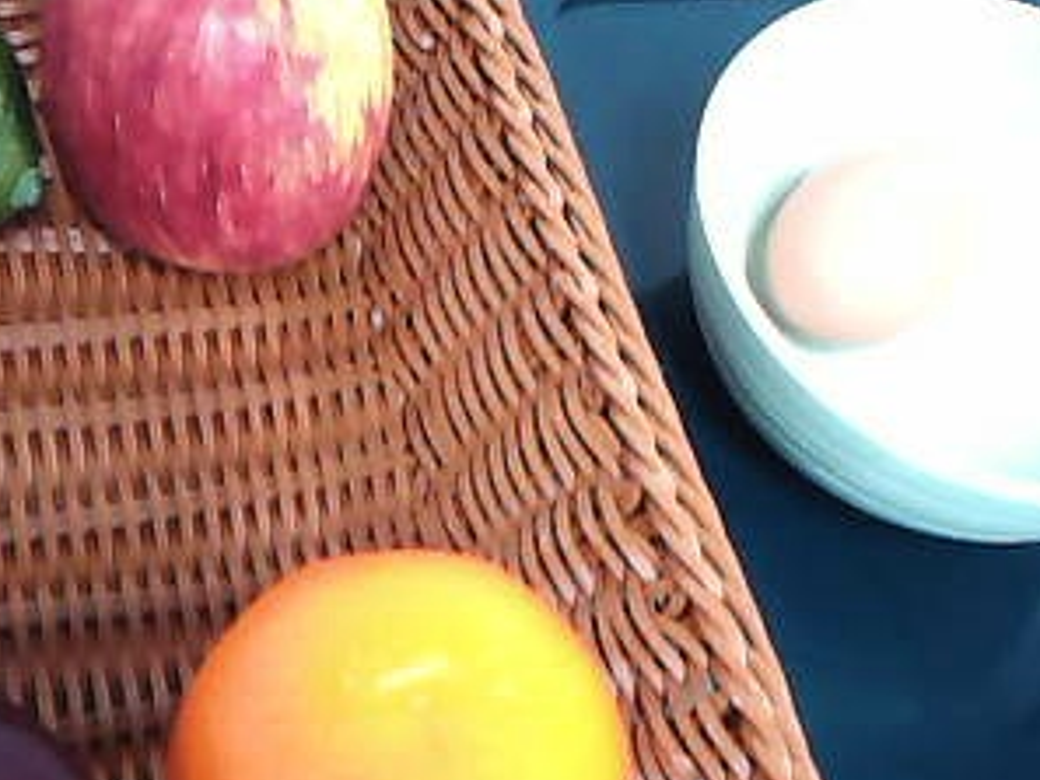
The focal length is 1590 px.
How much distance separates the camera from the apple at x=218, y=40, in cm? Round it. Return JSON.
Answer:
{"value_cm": 29}
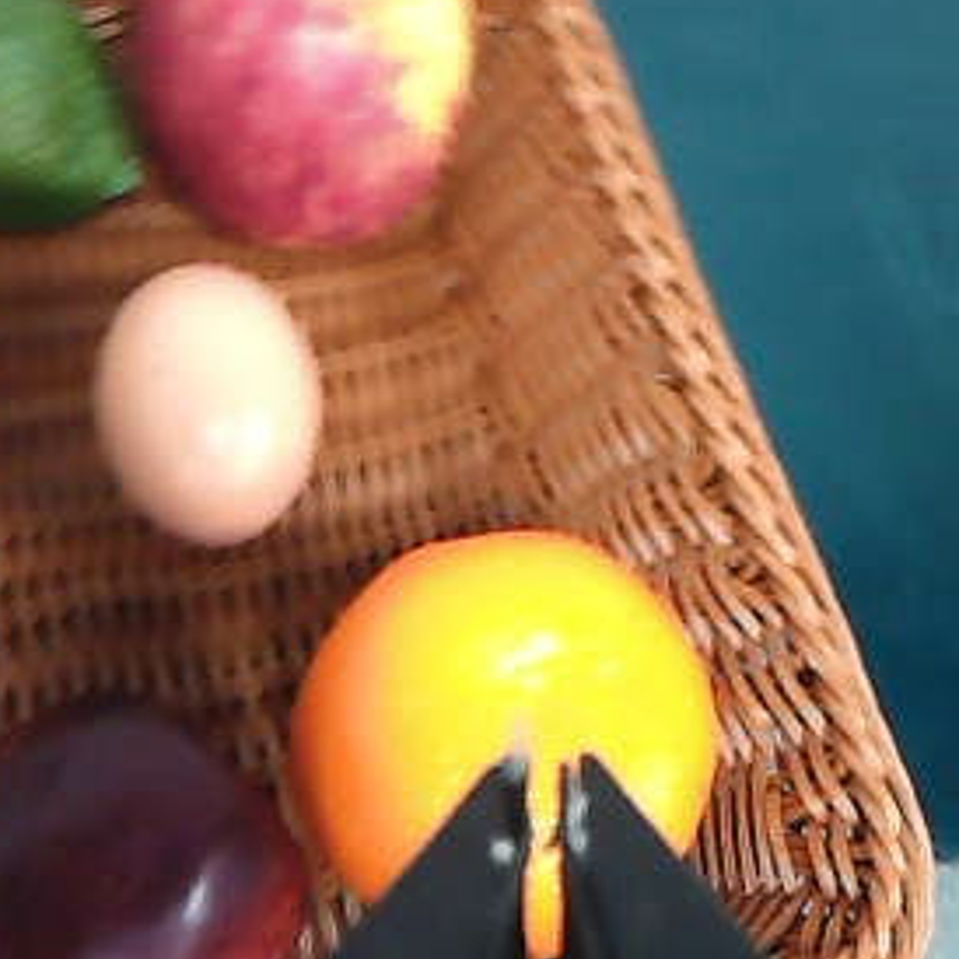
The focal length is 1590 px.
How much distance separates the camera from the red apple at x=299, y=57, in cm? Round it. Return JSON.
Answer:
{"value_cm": 31}
